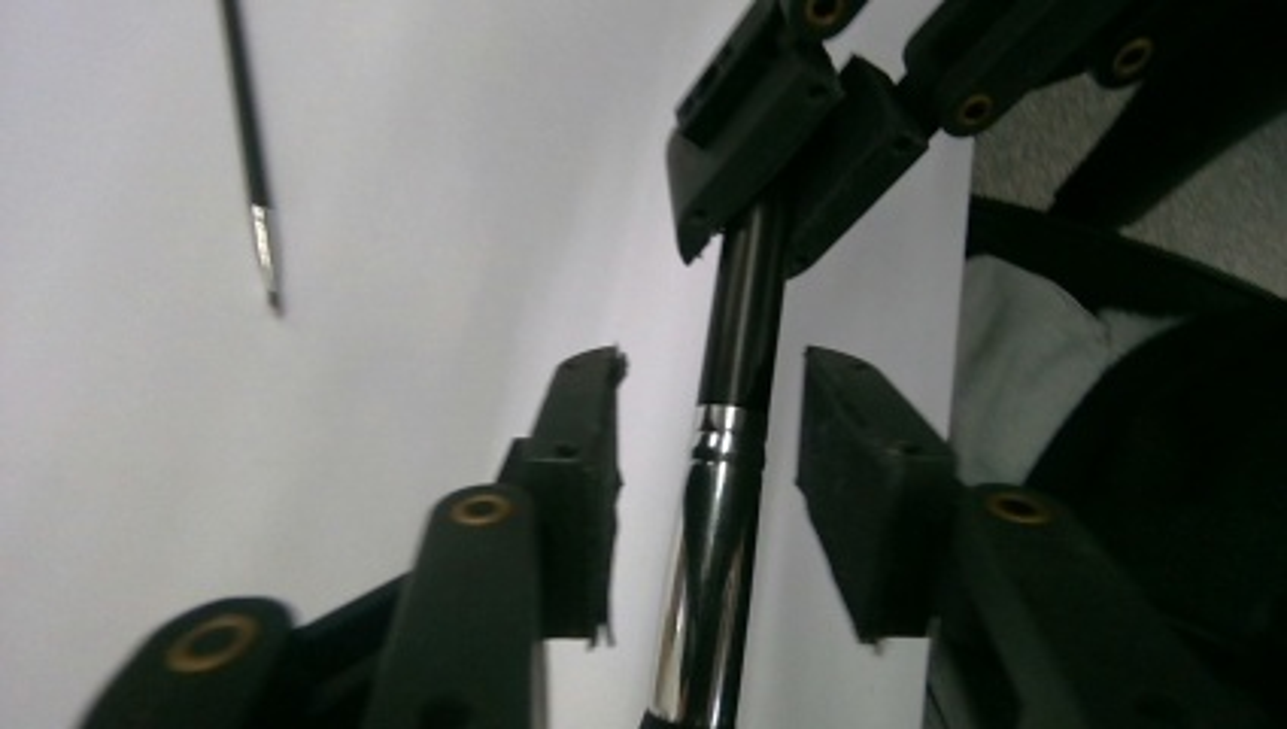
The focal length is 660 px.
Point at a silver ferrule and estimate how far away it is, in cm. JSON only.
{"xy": [708, 584], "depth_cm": 9.9}
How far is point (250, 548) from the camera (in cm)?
19.2
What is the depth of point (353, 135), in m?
0.227
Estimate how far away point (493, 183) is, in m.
0.225
